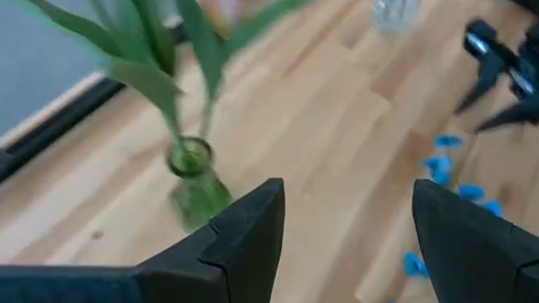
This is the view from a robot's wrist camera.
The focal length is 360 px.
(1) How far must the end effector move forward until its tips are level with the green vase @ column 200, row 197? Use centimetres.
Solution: 19.8 cm.
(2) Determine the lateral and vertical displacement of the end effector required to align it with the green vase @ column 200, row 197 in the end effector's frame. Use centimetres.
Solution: Left by 12.2 cm; down by 11.2 cm.
